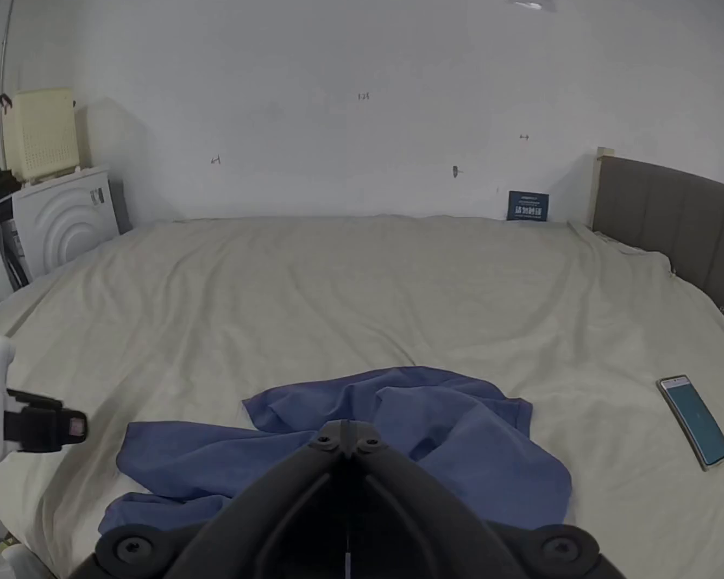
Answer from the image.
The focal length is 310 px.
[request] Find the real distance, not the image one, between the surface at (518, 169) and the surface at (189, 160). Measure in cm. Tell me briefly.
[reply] Close to 138.1 centimetres.
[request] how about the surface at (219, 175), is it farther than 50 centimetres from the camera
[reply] yes
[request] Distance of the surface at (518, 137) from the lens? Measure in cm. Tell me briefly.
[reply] 98.0 centimetres, roughly.
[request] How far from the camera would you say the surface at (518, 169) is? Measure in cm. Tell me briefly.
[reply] About 103.2 centimetres.
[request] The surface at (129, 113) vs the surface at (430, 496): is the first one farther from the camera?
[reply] yes
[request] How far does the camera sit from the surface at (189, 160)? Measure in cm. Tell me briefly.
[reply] Depth: 115.8 centimetres.
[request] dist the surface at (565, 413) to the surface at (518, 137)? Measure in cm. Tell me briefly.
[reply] Close to 104.9 centimetres.
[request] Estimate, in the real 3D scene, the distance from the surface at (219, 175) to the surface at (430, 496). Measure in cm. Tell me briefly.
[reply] Close to 138.8 centimetres.
